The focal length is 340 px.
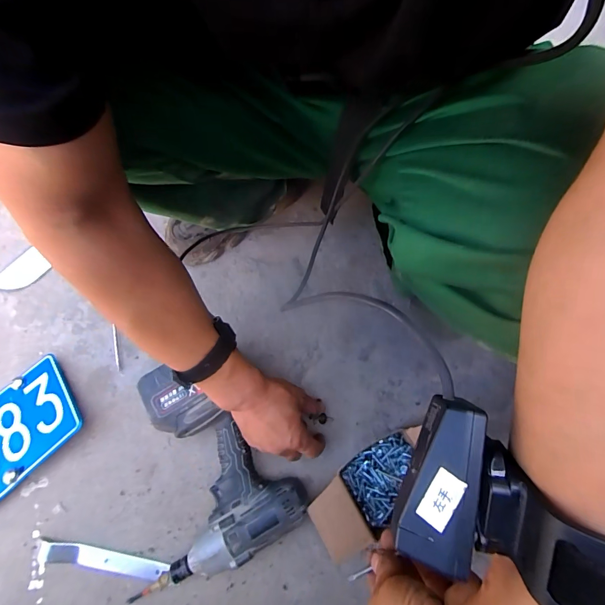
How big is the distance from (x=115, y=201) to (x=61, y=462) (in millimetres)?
429

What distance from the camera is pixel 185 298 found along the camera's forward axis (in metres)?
0.316

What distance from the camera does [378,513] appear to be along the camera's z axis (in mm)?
424

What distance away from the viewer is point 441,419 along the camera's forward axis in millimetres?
152

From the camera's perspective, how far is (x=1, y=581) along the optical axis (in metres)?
0.435

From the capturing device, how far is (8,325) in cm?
54.8

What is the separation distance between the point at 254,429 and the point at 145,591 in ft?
0.782

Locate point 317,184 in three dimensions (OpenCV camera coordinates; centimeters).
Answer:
(2.7, -20.6, 59.8)

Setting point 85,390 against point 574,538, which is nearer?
point 574,538

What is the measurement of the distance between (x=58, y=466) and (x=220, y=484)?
248mm

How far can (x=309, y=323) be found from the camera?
53.8 centimetres

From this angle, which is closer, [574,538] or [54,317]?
[574,538]

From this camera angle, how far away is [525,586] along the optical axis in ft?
0.429

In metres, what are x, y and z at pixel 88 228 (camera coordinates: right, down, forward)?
(-0.151, -0.052, 0.241)

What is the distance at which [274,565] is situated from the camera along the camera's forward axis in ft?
1.446

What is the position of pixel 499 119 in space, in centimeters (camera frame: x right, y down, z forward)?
(11.8, -10.9, 20.5)

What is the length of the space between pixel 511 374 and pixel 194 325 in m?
0.446

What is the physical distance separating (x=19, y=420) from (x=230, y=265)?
0.369m

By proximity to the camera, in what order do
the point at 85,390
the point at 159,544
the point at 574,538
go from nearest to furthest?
the point at 574,538
the point at 159,544
the point at 85,390

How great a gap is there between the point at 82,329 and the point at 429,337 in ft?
1.799

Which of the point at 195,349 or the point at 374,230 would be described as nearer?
the point at 195,349

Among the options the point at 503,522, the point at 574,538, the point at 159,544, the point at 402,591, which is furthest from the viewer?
the point at 159,544

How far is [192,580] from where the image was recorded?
43.2 cm
